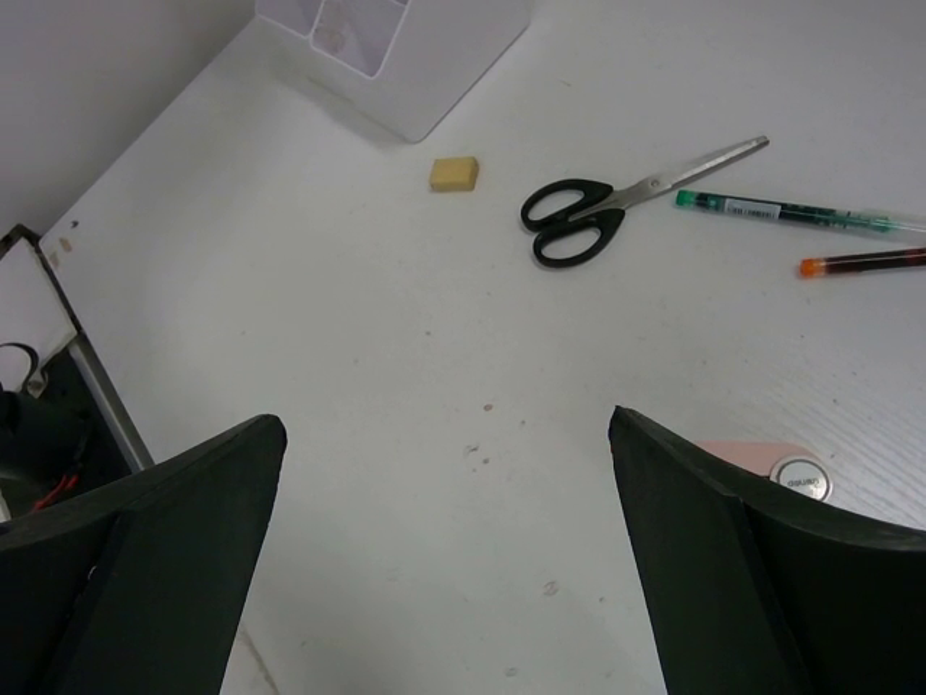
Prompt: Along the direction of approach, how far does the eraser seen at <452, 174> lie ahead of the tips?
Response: I'd say 286 mm.

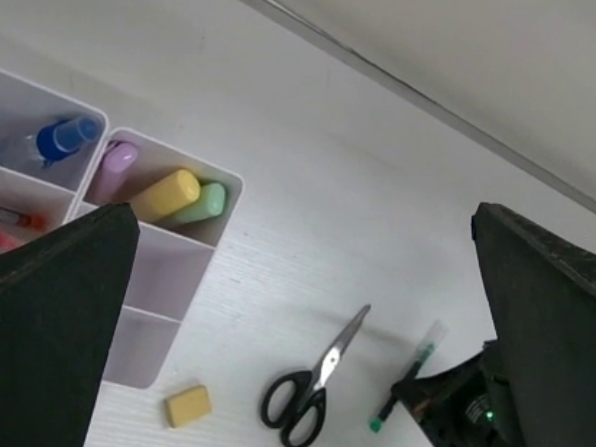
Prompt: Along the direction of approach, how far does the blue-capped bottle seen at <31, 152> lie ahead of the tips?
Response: I'd say 145 mm.

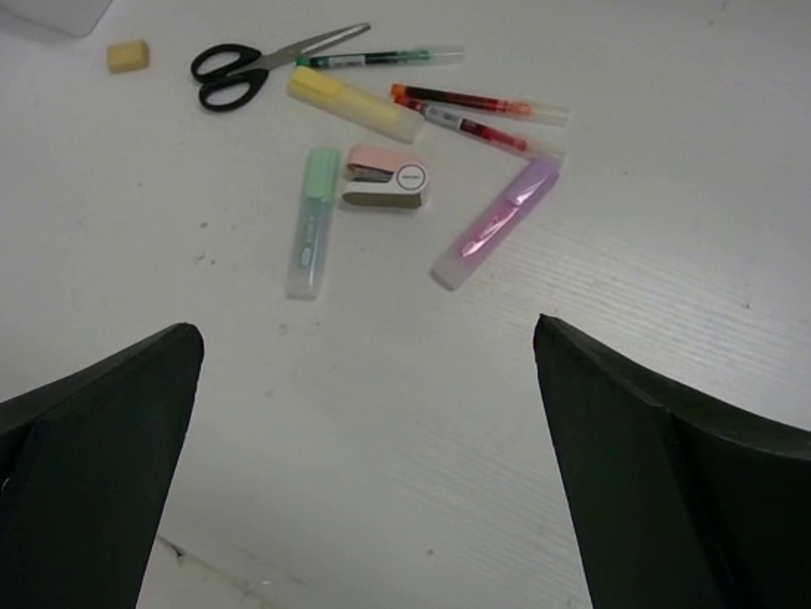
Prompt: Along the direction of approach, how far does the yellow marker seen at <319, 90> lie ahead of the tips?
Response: I'd say 324 mm.

